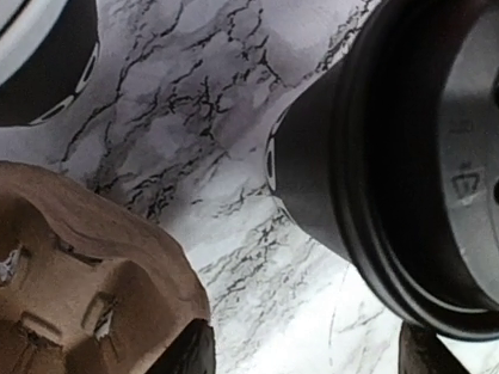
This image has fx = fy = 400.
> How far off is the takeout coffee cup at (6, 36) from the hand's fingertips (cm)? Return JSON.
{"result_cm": 9.3}
